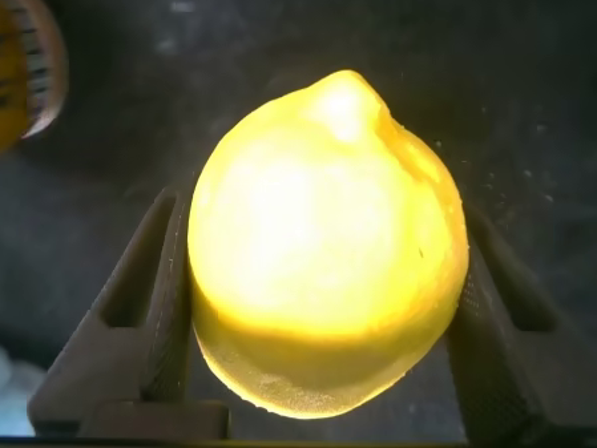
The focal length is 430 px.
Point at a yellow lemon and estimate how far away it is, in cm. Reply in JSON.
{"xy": [327, 242], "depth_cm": 8.3}
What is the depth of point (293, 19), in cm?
13.1
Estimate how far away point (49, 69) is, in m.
0.14
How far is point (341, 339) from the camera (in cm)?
8.5
